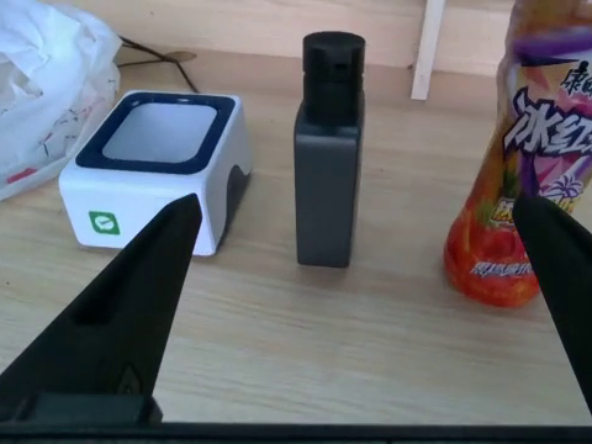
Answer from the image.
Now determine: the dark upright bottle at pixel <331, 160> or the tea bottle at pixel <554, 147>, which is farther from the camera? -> dark upright bottle
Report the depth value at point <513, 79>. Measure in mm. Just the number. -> 166
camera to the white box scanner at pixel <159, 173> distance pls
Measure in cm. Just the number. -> 25.6
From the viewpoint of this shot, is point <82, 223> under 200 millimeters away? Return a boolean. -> false
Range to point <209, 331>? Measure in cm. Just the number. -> 23.6
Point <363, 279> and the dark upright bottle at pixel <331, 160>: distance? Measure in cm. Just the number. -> 8.9
